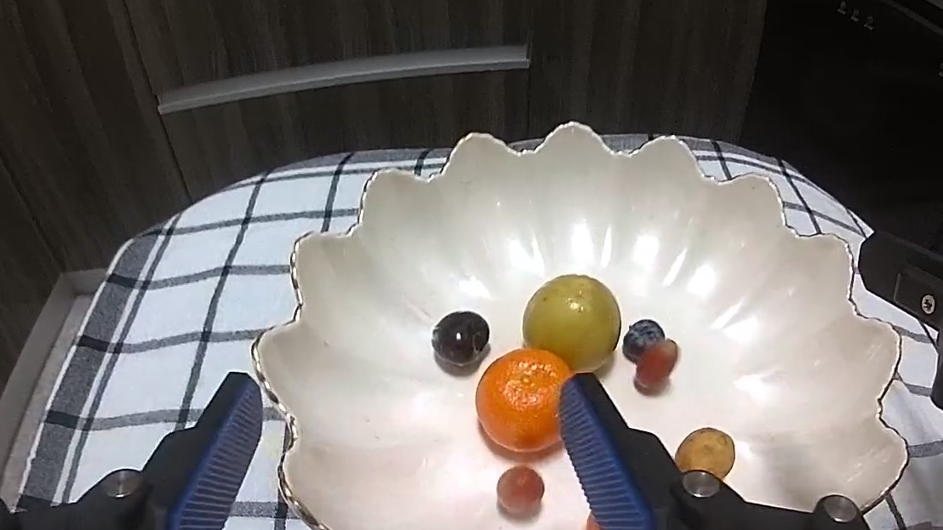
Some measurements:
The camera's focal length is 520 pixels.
Query: open gripper how much for the dark grape, in cm? No need to be exact.
Result: 3 cm.
Query: Need to know the nearer one: the little tan fruit at [705, 453] or the small reddish fruit at [656, 366].
[a] the small reddish fruit
[b] the little tan fruit
Result: b
Query: Tell me: the checked cloth or the yellow-green round fruit at [571, 321], which is nearer the camera?
[a] the yellow-green round fruit
[b] the checked cloth
Result: a
Query: The mandarin or the dark grape, which one's closer?
[a] the dark grape
[b] the mandarin
Result: b
